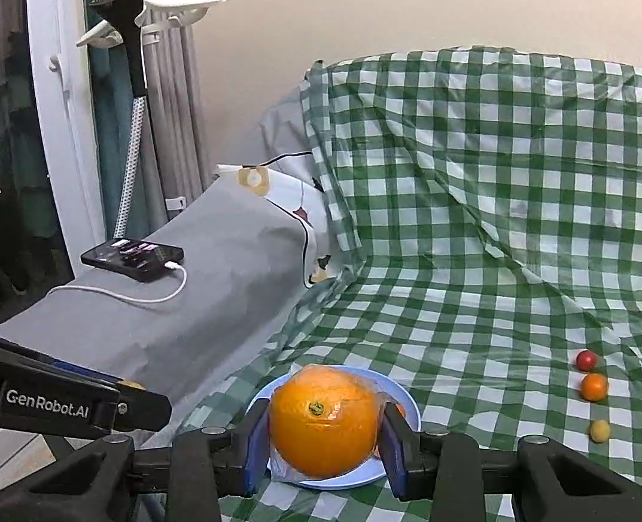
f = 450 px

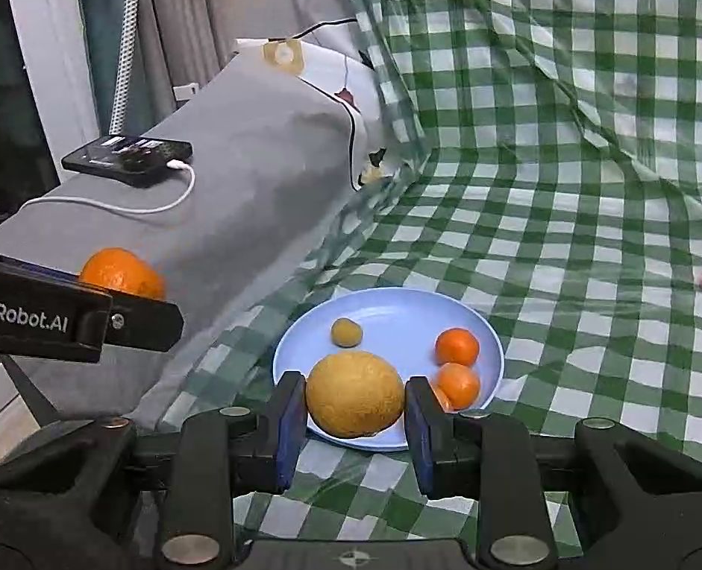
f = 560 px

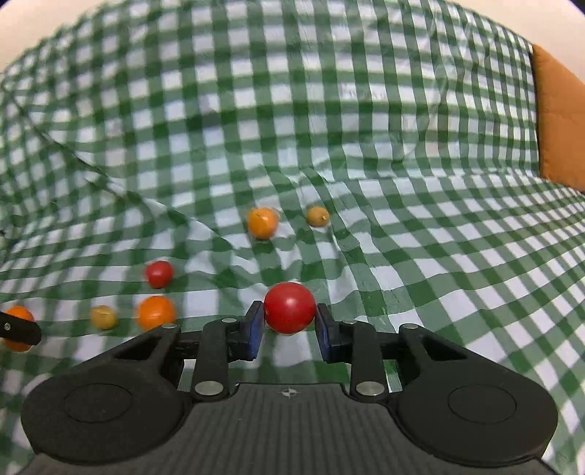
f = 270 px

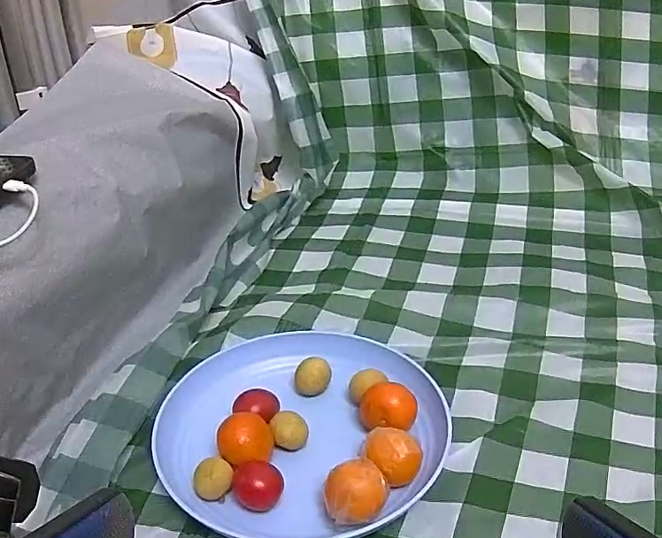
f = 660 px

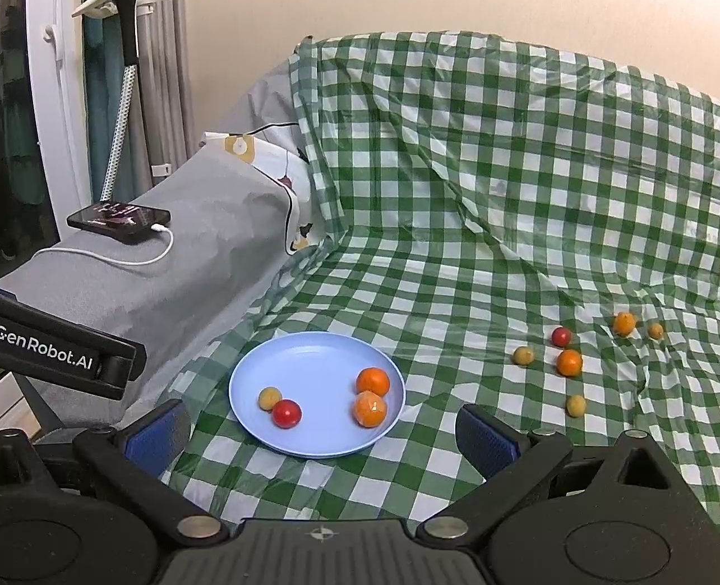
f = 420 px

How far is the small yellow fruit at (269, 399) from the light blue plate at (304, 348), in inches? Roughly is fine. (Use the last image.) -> 4 in.
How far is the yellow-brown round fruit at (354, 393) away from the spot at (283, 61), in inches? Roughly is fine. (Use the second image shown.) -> 31 in.
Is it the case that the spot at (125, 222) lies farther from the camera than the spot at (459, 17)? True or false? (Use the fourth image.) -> False.
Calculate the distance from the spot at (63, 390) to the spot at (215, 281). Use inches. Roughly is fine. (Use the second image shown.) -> 8 in.
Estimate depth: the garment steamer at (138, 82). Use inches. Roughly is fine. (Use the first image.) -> 34 in.
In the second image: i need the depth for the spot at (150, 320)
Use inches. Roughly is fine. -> 6 in.
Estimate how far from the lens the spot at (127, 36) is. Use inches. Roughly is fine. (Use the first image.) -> 32 in.
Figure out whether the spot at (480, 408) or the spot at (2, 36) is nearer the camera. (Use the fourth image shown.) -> The spot at (480, 408).
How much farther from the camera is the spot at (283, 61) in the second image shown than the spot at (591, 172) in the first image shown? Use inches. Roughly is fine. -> 5 in.
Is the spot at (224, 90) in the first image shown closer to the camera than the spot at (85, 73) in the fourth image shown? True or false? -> False.
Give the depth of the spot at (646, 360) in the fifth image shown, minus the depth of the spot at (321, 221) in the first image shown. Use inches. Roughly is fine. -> -12 in.
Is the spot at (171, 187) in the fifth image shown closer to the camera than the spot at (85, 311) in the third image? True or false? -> False.
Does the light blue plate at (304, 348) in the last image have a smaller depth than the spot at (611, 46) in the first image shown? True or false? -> True.
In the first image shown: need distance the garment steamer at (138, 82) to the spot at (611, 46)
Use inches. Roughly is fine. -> 39 in.
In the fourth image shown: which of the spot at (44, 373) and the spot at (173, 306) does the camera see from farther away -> The spot at (173, 306).
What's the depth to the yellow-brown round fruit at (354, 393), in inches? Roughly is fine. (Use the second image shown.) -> 5 in.
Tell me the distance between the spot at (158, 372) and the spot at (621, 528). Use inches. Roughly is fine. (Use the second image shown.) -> 19 in.
